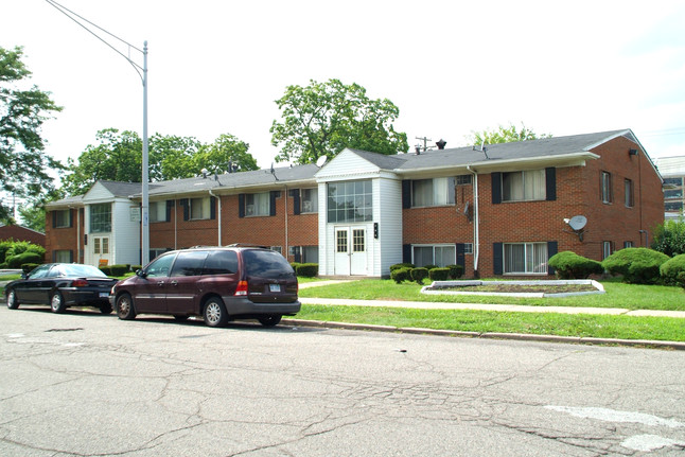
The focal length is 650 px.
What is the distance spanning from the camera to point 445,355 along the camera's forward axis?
9.76m

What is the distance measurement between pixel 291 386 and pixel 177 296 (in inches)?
296

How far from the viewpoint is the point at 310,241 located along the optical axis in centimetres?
3100

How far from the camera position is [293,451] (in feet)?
16.9

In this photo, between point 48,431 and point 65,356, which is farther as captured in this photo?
point 65,356

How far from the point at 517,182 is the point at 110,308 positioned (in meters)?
15.8

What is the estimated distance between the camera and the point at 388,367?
880 centimetres

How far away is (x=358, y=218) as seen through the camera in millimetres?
28124

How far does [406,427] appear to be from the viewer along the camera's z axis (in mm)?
5781

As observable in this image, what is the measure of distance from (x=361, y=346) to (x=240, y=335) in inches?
108

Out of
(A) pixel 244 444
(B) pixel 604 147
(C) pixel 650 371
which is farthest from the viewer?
(B) pixel 604 147

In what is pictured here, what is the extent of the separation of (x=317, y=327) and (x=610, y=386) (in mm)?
7636

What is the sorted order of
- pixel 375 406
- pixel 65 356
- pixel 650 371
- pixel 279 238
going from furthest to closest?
1. pixel 279 238
2. pixel 65 356
3. pixel 650 371
4. pixel 375 406

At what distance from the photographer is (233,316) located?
1367 cm

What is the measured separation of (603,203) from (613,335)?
16.1 meters

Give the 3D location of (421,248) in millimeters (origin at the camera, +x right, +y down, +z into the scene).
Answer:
(3430, 875, 28201)

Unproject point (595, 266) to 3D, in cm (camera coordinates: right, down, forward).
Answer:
(821, 124, 2107)

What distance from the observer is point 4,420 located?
626cm

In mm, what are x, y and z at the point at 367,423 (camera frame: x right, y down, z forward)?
(227, 1783, 5933)

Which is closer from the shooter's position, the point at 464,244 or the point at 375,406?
the point at 375,406

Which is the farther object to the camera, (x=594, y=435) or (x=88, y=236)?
(x=88, y=236)

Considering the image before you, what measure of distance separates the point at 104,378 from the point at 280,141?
163 feet

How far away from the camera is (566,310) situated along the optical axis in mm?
14840
